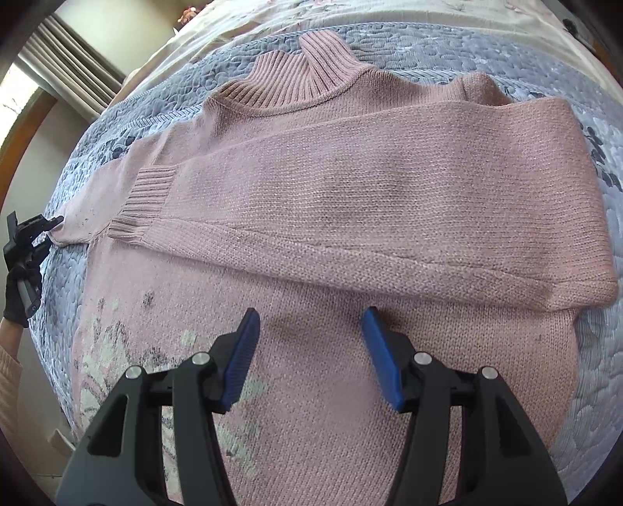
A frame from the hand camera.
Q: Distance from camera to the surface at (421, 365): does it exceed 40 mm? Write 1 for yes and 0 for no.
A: 1
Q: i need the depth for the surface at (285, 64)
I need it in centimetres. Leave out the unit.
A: 23.6
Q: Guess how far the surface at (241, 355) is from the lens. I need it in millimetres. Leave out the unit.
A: 88
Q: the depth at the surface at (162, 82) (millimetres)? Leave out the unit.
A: 341
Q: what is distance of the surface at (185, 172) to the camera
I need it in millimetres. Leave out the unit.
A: 200
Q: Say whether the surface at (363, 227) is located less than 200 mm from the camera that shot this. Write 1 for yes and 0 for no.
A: 1
